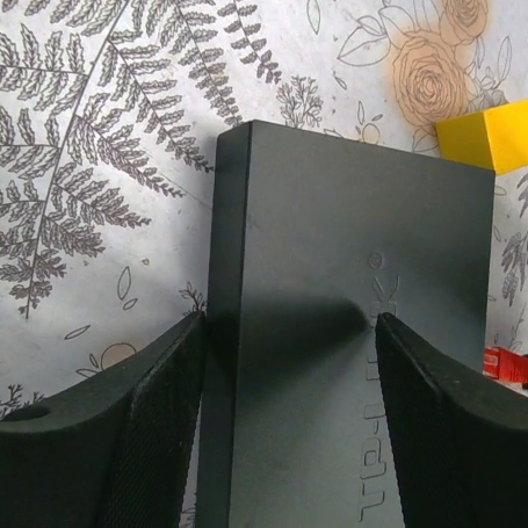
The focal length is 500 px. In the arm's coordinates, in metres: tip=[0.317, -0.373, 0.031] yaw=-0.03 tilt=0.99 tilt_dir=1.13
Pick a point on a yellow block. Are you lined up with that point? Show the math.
Yellow block: at (503, 138)
Spot straight below the gripper: (294, 317)
Error right in the image ≈ 0.085 m
Error up in the image ≈ 0.062 m
Image right, in the arm's axes = (cos(yaw), sin(yaw)) = (cos(-0.03), sin(-0.03)) = (1.000, -0.030)
Image up, in the arm's axes = (-sin(yaw), cos(yaw)) = (0.030, 1.000)
Move = error right · image right + error up · image up = 0.085 · (1.000, -0.030) + 0.062 · (0.030, 1.000) = (0.087, 0.059) m
Goal = tip + move = (0.317, -0.373) + (0.087, 0.059) = (0.404, -0.314) m
Distance to move = √(0.087² + 0.059²) = 0.105 m
Lined up (within 0.02 m)? 0.105 ≥ 0.02, so no
